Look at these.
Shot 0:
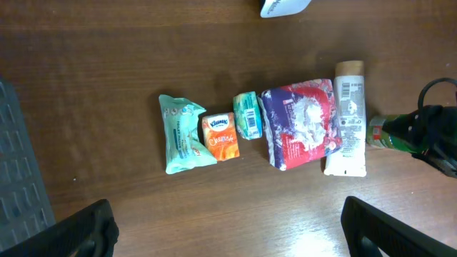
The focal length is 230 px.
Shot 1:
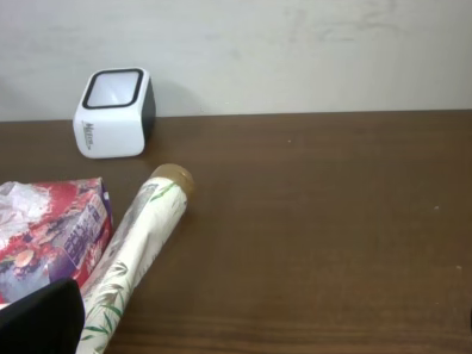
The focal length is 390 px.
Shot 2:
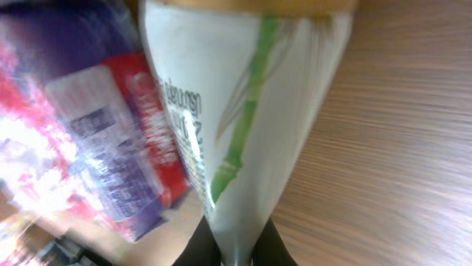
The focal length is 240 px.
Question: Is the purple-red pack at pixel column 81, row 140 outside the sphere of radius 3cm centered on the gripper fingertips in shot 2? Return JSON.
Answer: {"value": true}

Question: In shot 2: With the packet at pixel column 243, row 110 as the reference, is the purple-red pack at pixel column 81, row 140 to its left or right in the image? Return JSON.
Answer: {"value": "left"}

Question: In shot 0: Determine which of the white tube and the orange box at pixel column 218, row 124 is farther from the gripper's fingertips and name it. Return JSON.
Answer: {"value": "white tube"}

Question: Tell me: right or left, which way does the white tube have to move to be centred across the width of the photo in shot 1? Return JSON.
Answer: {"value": "right"}

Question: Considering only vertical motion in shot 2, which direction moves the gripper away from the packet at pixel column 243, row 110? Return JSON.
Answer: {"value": "down"}

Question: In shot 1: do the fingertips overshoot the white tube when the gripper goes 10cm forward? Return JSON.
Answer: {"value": false}

